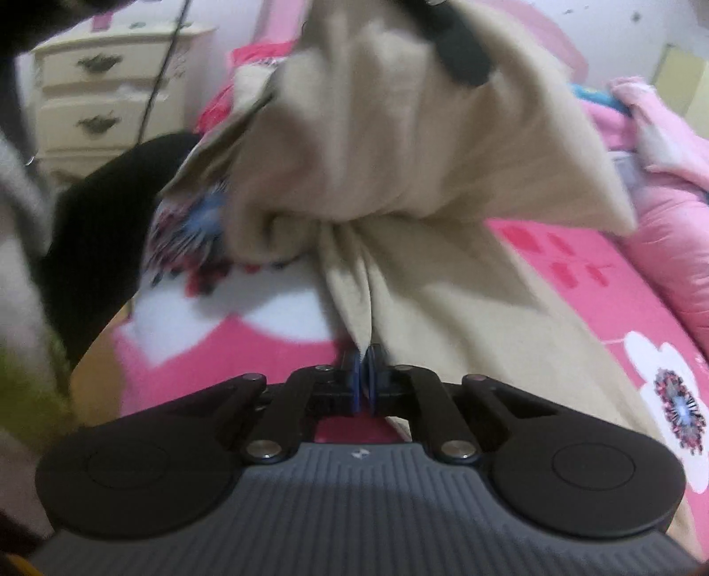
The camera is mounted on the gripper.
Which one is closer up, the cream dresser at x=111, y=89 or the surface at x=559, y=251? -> the surface at x=559, y=251
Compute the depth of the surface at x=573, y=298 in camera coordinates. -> around 13.2 inches
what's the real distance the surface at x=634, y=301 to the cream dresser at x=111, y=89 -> around 50.0 inches
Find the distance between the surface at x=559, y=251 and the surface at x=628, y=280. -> around 6.9 inches
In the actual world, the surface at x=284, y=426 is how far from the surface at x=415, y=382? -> around 1.6 inches
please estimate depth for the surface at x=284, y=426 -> around 2.6 inches
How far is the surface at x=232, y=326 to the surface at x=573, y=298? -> around 14.3 inches
